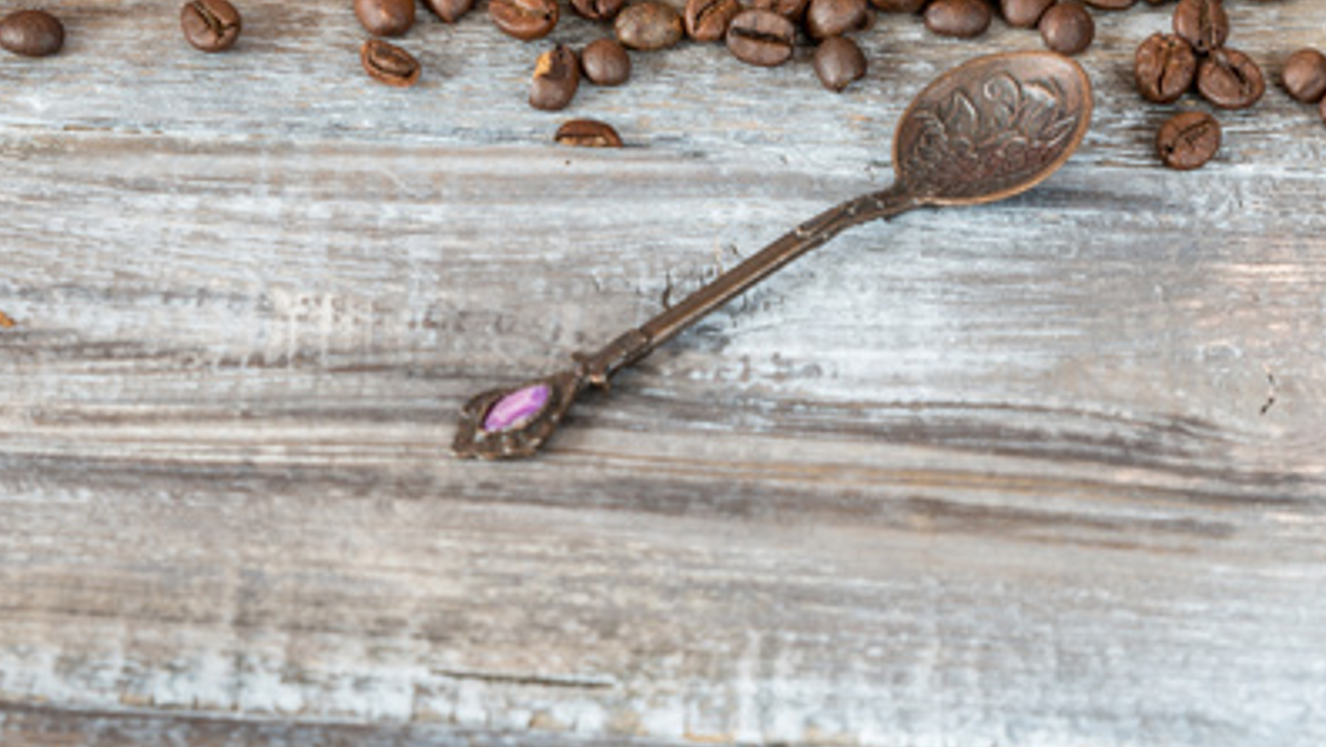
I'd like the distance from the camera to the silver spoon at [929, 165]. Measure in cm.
about 70 cm
